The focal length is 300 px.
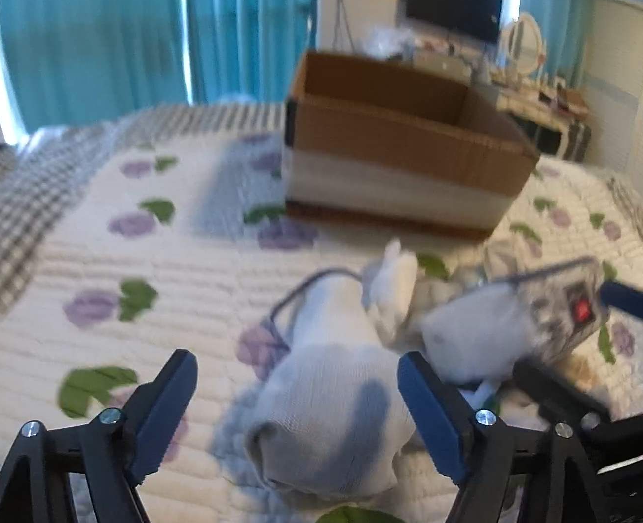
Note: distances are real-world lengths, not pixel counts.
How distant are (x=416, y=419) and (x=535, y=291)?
8.3cm

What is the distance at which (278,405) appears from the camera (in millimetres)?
108

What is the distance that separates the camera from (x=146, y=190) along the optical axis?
0.899 feet

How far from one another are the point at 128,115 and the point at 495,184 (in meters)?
0.60

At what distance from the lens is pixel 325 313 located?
0.548 ft

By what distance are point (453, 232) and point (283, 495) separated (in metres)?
0.26

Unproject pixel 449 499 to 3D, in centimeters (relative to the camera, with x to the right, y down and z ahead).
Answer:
(7.5, 12.8, 11.9)

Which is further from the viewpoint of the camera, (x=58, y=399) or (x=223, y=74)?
(x=223, y=74)

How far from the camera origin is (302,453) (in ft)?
0.33

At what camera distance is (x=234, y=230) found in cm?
25.3

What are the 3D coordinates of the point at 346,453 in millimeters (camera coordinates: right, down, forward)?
(11, 74, 102)

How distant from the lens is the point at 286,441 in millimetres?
100

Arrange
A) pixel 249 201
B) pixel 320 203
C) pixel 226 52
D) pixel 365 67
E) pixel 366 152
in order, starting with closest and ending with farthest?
pixel 366 152
pixel 320 203
pixel 249 201
pixel 365 67
pixel 226 52

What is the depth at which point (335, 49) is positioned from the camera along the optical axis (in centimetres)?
169.8

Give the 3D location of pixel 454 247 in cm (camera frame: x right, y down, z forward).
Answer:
(12.9, -1.4, 27.7)

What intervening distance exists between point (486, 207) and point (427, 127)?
105mm

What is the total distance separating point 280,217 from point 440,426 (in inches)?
8.94

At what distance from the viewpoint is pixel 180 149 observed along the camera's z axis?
1.123 feet

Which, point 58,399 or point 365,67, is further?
point 365,67

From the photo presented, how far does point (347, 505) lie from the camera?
0.12 meters

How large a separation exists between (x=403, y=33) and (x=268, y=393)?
207.5 cm

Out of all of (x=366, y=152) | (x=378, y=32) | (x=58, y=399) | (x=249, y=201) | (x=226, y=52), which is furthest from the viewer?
(x=226, y=52)

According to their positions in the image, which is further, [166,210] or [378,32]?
[378,32]
